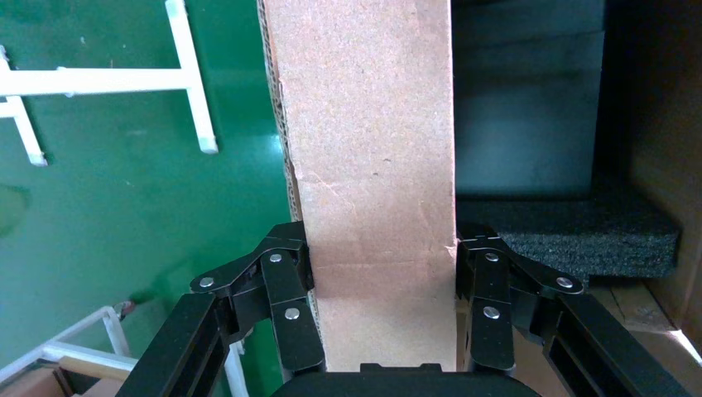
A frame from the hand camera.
Is the point at <392, 319> or the point at <285, 294> the nearer one?
The point at <285, 294>

The point at <432, 270>: more than 9 centimetres from the lens or not? Write 1 for yes and 0 for no.
1

distance from camera to the point at <408, 65>, in centimetres?
Around 11.1 centimetres

Quick one: the point at <25, 365> or the point at <643, 97>, which is farther out from the camera?
The point at <25, 365>

At what distance from the camera does the point at <128, 361> appear, in centimetres?
Around 139.4 centimetres

how far is it the point at <285, 294> to the point at <392, 319>
Report lengths in centimetres.
Around 5.3 centimetres

